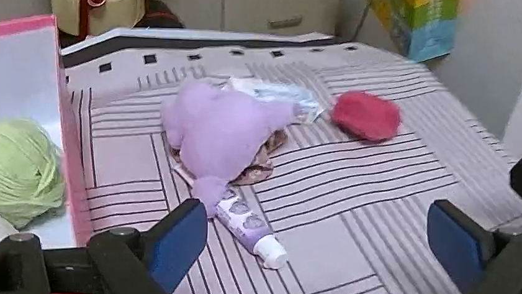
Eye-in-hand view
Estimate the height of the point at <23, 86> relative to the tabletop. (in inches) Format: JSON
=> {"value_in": 2.1}
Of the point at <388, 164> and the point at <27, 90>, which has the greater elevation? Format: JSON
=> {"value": "point at <27, 90>"}
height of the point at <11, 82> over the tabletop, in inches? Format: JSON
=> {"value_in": 2.3}
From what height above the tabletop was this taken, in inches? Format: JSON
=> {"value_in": 10.6}
